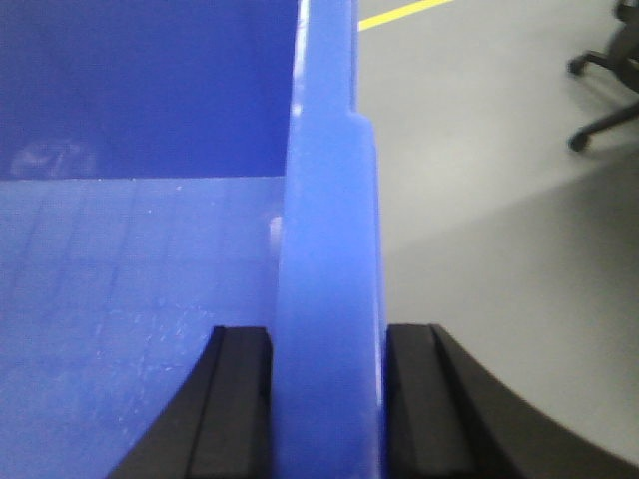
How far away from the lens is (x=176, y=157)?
0.280m

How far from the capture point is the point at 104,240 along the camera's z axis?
1.004 ft

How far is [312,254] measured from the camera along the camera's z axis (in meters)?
0.113

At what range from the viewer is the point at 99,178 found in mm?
315

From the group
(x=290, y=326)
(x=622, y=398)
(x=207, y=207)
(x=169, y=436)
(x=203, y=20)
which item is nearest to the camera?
(x=169, y=436)

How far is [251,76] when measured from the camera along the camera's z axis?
9.91 inches

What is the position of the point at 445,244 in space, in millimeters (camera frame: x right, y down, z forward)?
(368, 56, 1390)

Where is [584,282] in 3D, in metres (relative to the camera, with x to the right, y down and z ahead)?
(0.706, 0.151, 1.298)

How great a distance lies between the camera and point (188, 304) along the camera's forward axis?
278 mm

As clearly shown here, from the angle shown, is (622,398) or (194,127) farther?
(622,398)

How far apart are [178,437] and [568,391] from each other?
51.02 inches

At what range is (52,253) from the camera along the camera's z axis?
1.004 feet

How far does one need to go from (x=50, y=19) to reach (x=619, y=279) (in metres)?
1.418

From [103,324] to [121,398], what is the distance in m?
0.045

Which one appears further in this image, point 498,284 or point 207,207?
point 498,284

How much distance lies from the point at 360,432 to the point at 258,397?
0.021 m

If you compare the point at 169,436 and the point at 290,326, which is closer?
the point at 169,436

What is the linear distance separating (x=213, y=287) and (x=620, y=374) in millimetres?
1214

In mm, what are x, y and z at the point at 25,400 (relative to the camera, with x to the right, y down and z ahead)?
(-153, 93, 264)

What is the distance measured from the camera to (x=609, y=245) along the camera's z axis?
1351mm

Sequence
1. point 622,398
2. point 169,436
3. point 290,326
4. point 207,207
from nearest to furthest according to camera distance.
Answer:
point 169,436 → point 290,326 → point 207,207 → point 622,398

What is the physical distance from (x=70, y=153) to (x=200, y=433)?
25.7 centimetres

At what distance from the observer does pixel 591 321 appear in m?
1.240
